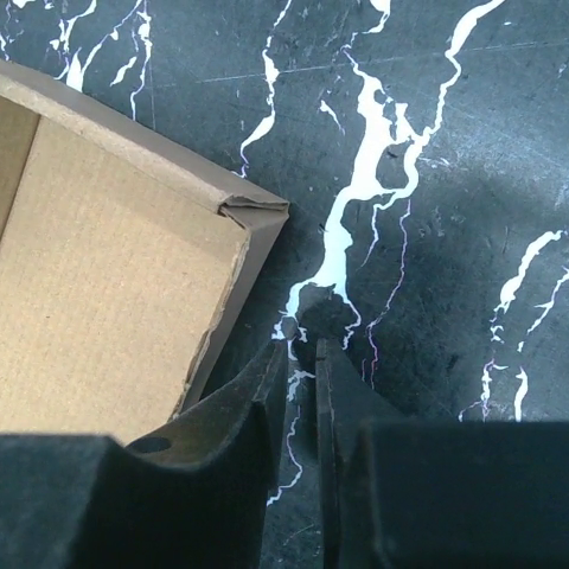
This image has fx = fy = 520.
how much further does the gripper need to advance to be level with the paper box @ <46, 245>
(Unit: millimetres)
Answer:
Roughly 35 mm ahead of the tips.
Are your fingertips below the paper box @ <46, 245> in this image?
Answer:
Yes.
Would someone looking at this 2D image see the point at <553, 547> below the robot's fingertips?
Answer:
Yes.
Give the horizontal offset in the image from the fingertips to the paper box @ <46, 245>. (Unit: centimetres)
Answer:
Something like 8.1 cm to the left.
